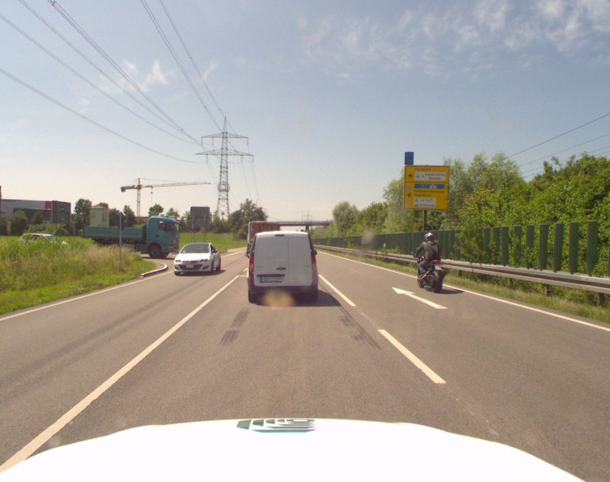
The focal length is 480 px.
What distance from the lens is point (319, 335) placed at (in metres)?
7.65

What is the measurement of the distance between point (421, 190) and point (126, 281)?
1724cm

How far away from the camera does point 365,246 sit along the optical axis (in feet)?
128

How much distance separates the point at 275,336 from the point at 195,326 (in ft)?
5.73

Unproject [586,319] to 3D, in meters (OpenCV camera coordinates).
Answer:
(5.18, 1.44, 9.34)

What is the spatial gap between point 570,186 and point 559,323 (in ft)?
32.6

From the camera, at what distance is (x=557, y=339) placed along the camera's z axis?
24.8ft

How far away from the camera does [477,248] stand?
54.0ft

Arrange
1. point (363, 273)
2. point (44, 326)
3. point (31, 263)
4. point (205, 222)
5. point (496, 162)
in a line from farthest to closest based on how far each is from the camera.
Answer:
point (205, 222), point (496, 162), point (363, 273), point (31, 263), point (44, 326)

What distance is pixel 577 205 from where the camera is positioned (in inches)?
641

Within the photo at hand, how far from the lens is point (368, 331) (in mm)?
8035

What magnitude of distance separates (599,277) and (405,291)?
4825mm

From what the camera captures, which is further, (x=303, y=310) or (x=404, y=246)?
(x=404, y=246)

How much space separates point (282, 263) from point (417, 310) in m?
3.25

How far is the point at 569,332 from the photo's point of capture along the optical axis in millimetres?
8035

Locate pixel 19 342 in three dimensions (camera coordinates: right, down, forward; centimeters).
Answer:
(-443, 155, 705)

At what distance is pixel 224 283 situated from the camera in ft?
56.2

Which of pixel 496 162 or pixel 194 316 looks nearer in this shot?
pixel 194 316

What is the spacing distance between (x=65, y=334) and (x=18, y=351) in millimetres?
1287

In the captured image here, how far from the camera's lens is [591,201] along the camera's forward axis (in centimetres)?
1585

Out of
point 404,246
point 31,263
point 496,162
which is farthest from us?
point 496,162

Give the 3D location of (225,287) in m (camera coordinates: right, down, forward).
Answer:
(-2.69, 1.52, 15.48)

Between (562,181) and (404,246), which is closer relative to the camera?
(562,181)
